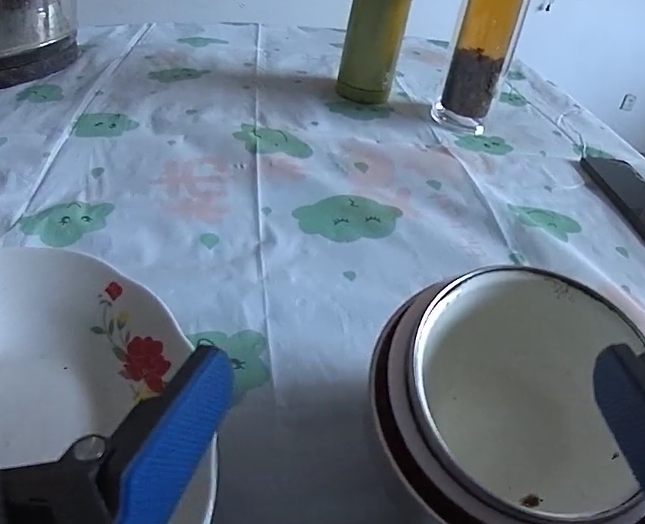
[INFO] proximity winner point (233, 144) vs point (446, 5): point (233, 144)
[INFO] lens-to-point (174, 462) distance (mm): 83
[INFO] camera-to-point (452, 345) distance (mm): 177
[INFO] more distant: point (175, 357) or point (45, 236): point (45, 236)
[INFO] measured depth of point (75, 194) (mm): 297
